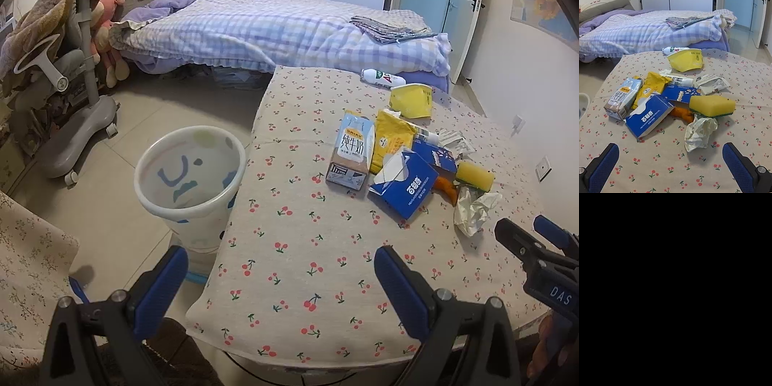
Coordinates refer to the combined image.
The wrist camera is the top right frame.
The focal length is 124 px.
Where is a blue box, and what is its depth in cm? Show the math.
Pixel: (650, 117)
Endpoints: (630, 131), (667, 99)
Size in the image = sqrt((667 - 630)^2 + (131 - 99)^2) = 49 px
Physical size: about 10.6 cm
Distance = focal length * physical size / size in the image = 124 * 10.6 / 49 = 26.8 cm
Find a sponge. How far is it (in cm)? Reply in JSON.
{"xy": [712, 106], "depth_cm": 21.2}
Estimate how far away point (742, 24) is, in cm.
270.8
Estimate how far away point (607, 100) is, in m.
0.33
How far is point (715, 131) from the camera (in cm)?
25.2
